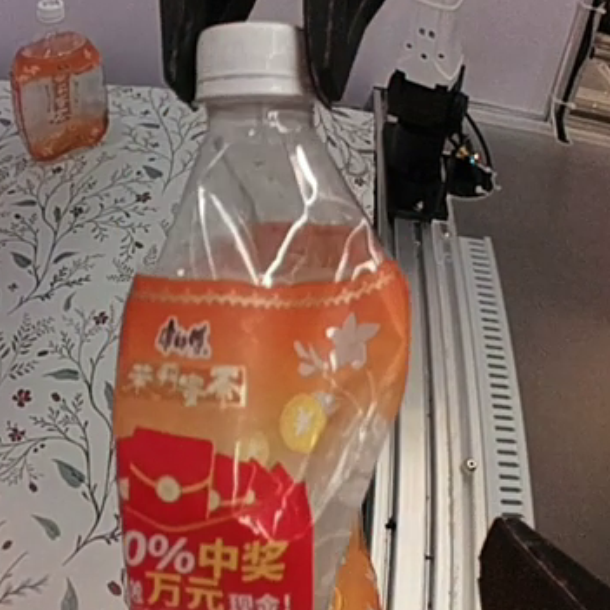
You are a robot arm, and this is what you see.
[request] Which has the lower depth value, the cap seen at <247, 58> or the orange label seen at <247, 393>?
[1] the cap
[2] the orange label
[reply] 2
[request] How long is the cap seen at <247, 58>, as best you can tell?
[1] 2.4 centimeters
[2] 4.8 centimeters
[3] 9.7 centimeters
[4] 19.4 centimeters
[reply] 1
